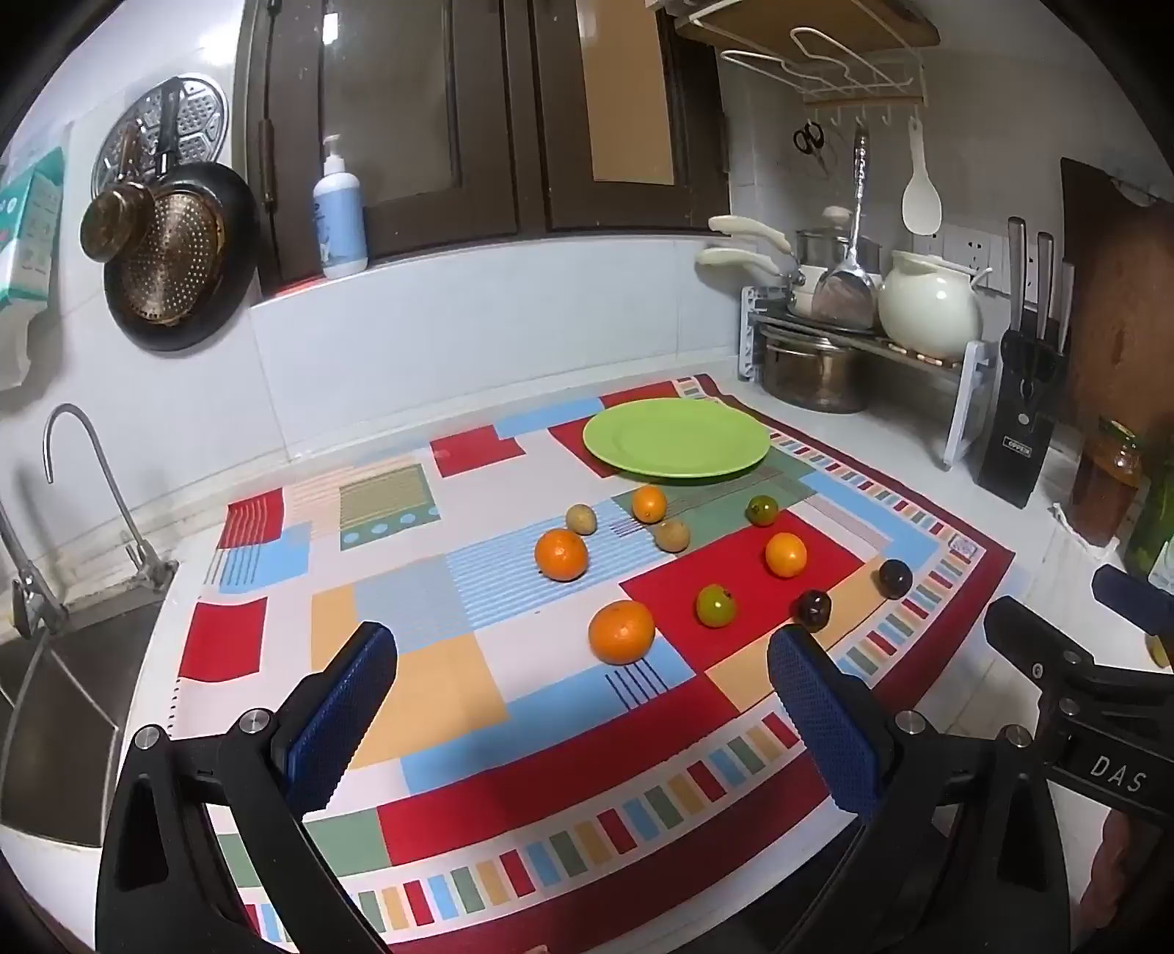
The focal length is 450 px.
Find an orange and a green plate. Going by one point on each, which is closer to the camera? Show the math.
Orange: at (621, 630), depth ≈ 25.8 cm
Green plate: at (662, 435), depth ≈ 54.9 cm
Compare the depths: 25.8 < 54.9
Answer: orange
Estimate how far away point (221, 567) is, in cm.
36.1
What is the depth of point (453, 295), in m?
0.502
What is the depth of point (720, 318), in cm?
69.1
